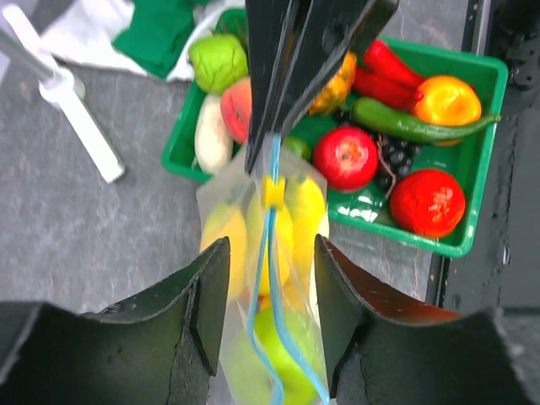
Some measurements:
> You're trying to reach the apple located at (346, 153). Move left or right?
Right.
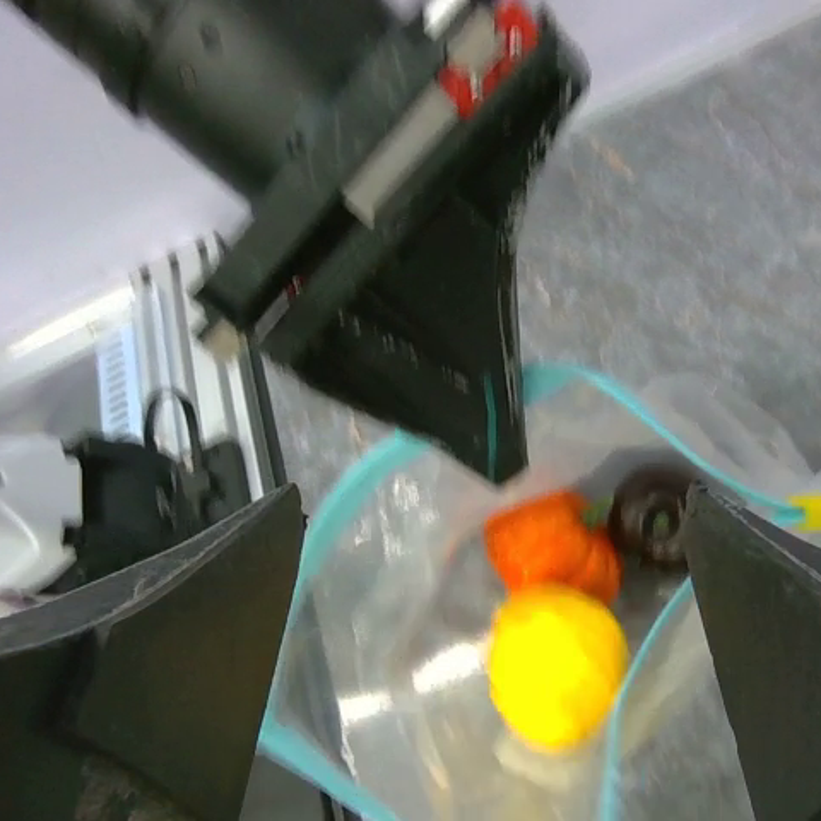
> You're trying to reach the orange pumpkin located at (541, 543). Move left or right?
Right.
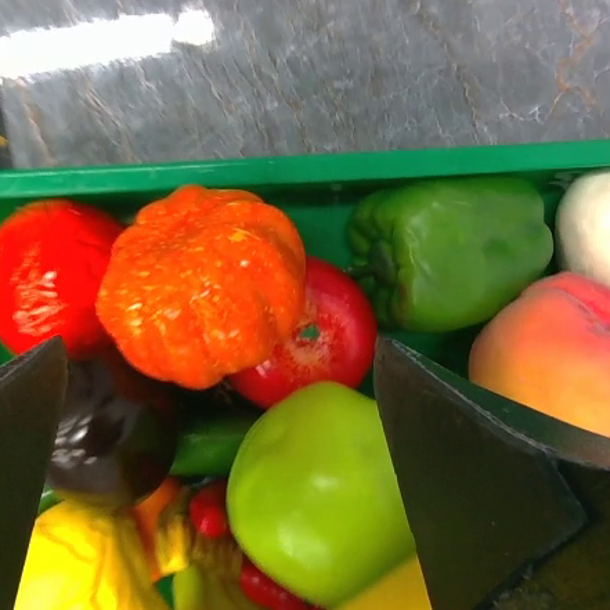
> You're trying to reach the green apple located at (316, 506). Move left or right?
Right.
